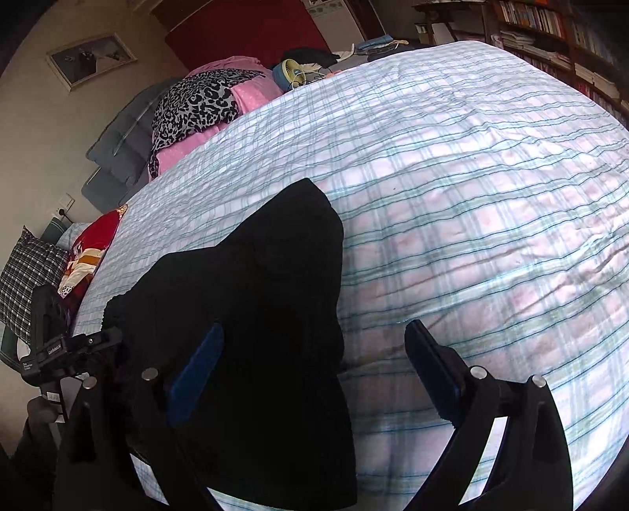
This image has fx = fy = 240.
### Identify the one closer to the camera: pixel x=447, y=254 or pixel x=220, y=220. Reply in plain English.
Comparing how far pixel x=447, y=254 and pixel x=220, y=220 are from the camera, the nearer is pixel x=447, y=254.

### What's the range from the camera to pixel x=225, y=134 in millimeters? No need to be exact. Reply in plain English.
The z-distance from the camera to pixel x=225, y=134 is 545mm.

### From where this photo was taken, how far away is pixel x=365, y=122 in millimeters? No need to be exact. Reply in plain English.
The distance between the camera and pixel x=365, y=122 comes out to 312mm.

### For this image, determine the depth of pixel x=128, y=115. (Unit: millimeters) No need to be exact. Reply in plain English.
The camera sees pixel x=128, y=115 at a depth of 1139mm.

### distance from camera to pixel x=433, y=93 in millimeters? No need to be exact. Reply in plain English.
Pixel x=433, y=93 has a depth from the camera of 281mm.

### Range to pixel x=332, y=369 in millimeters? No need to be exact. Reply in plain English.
Relative to the camera, pixel x=332, y=369 sits at a depth of 130mm.

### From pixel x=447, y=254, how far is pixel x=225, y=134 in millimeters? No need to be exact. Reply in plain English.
Measured in 3D, the distance from pixel x=447, y=254 to pixel x=225, y=134 is 603mm.

